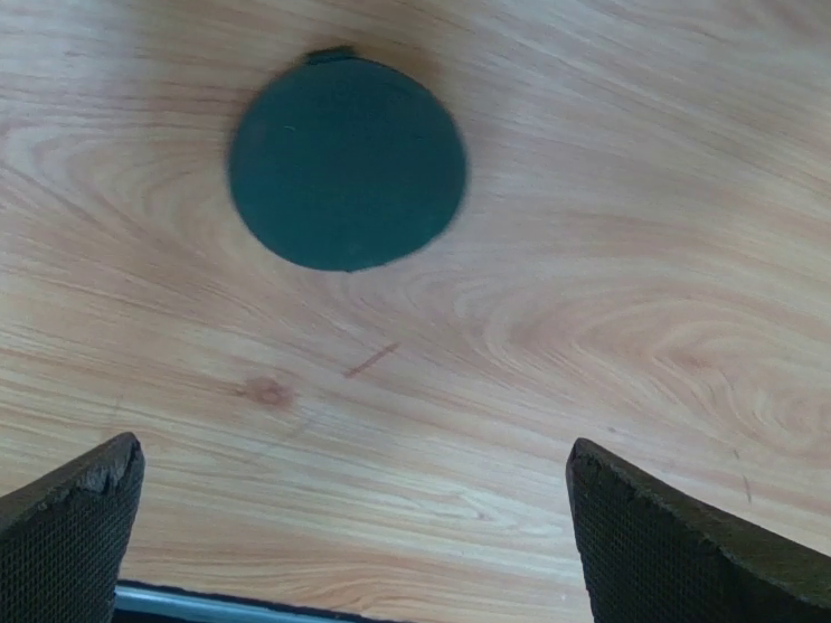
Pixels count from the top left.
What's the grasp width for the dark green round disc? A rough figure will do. 50 mm
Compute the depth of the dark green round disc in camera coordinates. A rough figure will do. 156 mm
